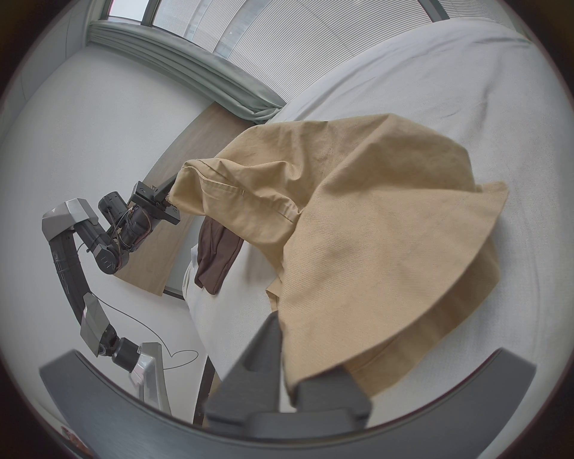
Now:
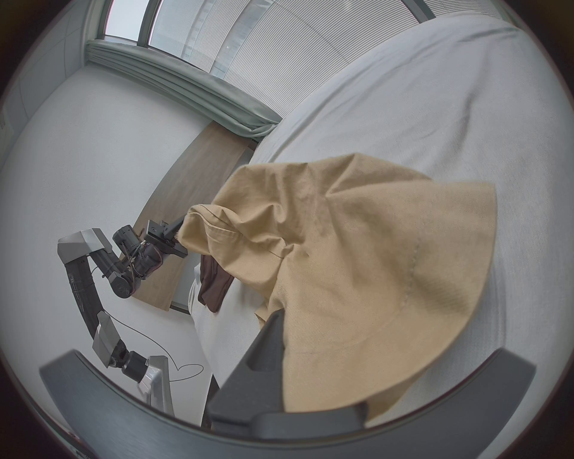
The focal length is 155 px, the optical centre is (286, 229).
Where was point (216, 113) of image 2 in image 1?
[219, 94]
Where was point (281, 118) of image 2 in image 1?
[285, 103]
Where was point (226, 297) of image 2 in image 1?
[227, 277]
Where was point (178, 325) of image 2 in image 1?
[172, 310]
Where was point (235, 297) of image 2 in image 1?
[239, 277]
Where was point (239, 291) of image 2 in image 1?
[243, 270]
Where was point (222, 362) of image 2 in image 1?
[222, 348]
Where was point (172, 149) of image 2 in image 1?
[171, 129]
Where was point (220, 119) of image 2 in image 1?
[222, 100]
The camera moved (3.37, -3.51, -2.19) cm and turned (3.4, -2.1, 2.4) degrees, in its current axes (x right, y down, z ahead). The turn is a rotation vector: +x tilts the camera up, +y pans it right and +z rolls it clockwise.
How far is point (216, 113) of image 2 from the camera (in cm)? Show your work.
In image 1: (219, 94)
Lens distortion: too large to triangulate
Depth by eye ≈ 99.8 cm
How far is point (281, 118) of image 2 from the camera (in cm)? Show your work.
In image 1: (285, 103)
Lens distortion: too large to triangulate
Depth by eye ≈ 112.1 cm
